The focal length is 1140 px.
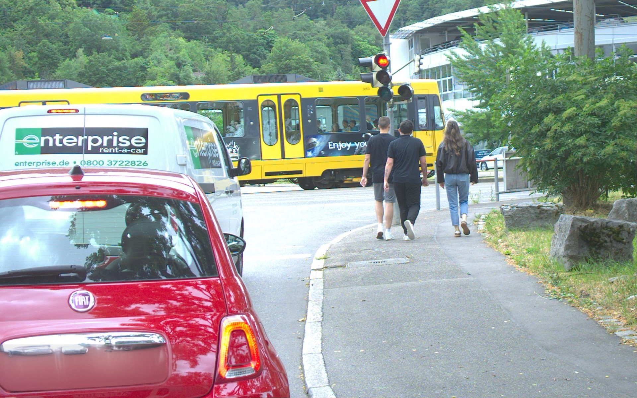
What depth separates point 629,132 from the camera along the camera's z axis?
1754cm

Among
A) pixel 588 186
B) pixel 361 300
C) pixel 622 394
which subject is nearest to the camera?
pixel 622 394

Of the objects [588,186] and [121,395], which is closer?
[121,395]

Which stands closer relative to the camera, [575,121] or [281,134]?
[575,121]

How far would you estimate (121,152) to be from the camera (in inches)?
356

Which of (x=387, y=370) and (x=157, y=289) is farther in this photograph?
(x=387, y=370)

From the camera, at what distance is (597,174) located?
17.7 m

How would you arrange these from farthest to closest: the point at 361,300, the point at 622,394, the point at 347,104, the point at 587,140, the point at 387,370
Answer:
the point at 347,104, the point at 587,140, the point at 361,300, the point at 387,370, the point at 622,394

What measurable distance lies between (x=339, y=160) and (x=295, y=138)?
165 cm

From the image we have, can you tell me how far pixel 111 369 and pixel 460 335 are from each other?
5122 mm

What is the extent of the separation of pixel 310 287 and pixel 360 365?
16.3 ft

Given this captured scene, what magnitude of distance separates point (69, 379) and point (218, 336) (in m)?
0.57

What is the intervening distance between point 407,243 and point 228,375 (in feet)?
39.7

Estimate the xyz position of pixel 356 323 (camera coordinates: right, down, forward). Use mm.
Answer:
(339, 1079, 9618)

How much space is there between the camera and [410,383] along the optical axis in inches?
287

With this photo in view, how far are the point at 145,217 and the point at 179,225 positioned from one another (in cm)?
29

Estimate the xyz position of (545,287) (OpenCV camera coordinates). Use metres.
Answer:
(2.17, 0.87, 10.78)

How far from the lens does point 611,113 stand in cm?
1783

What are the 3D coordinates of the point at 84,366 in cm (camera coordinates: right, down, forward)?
(-83, 61, 406)

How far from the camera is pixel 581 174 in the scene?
18253 millimetres

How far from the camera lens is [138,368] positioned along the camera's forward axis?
4.11m

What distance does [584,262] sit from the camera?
36.3 ft

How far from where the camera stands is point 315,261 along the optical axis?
1559 cm
